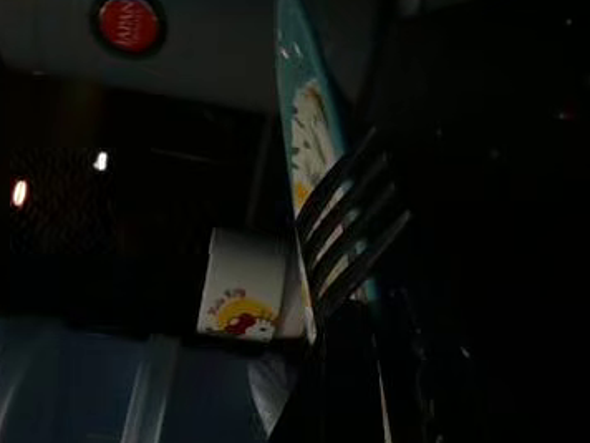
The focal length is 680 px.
Question: So how far away from us is point x=310, y=170 in this picture? Use cm.
Answer: 17.9

Question: Between point x=385, y=60 and point x=105, y=345, what's the distance? Use cm.
Answer: 32.9

Question: Estimate the camera's range to point x=325, y=5. Use cm.
Answer: 44.3

Question: Which of point x=52, y=32 and point x=105, y=345 is at the front, depth-wise?
Answer: point x=52, y=32

Question: Estimate how far from the lens point x=405, y=291 is. Use cm.
Answer: 10.4

